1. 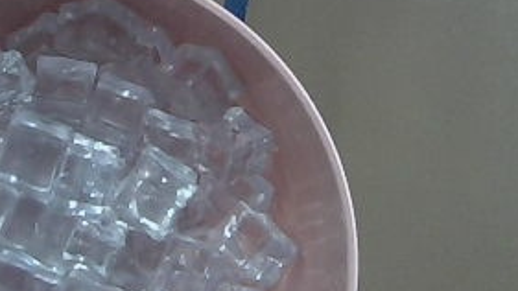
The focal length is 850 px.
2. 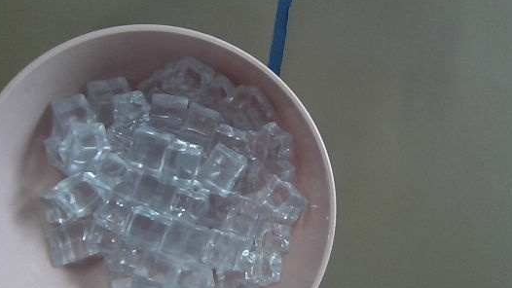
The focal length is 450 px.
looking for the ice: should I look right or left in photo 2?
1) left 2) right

1

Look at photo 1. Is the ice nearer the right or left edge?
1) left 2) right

1

